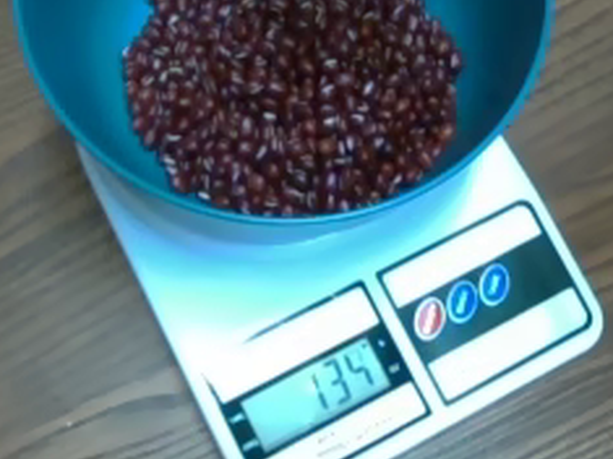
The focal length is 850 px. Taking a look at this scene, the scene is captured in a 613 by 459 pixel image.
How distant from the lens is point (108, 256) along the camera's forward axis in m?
0.34

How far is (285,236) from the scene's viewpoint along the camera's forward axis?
29.6 cm

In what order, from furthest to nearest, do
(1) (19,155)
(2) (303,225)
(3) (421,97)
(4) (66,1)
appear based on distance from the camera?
(1) (19,155) > (3) (421,97) > (4) (66,1) > (2) (303,225)

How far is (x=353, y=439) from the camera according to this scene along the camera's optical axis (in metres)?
0.31

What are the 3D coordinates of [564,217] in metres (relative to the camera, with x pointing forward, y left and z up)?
(0.355, -0.109, 0.005)

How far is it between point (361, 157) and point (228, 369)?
91 millimetres

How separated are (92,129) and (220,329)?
8.6 centimetres

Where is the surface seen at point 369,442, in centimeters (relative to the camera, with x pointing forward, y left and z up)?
(30.9, -2.3, -7.8)

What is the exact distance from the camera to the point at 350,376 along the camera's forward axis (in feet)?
1.03

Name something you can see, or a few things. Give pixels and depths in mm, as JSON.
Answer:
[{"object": "scale", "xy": [392, 363], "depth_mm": 316}]

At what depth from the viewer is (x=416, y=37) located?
32.4cm

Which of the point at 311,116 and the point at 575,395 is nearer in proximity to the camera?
the point at 311,116

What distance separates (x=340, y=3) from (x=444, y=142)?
0.229ft

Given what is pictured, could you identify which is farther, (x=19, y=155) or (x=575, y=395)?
(x=19, y=155)

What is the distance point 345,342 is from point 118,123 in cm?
11.5

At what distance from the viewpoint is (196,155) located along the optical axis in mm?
307

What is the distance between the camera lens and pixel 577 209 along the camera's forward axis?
356mm

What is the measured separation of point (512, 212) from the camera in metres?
0.33
